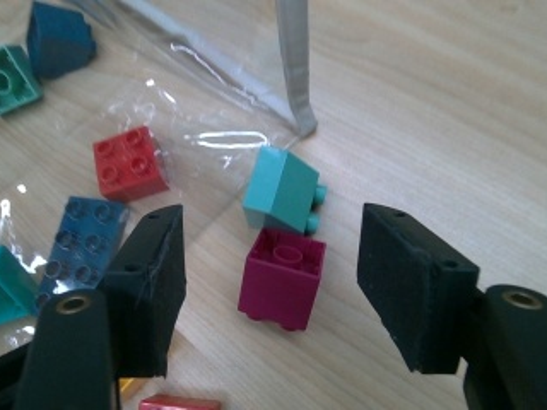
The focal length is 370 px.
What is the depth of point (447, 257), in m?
0.07
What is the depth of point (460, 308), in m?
0.07
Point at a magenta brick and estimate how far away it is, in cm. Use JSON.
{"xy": [284, 279], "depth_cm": 15.0}
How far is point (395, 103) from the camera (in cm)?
20.5
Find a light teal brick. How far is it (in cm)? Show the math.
Pixel: (284, 190)
Edges: (276, 226), (294, 156)
Span in the image = √((294 - 276)² + (226 - 156)²) = 72 px
True span ≈ 3.3 cm
Distance from the camera = focal length · true span / span in the image = 370 · 3.3 / 72 = 17.0 cm
